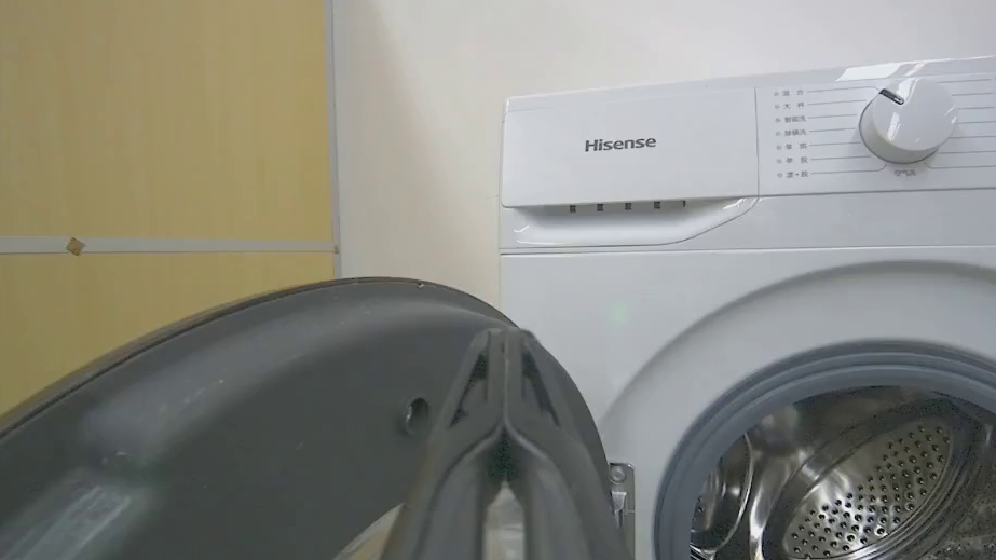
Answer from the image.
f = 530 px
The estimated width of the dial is 65 millimetres.
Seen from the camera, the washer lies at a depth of 390 millimetres.
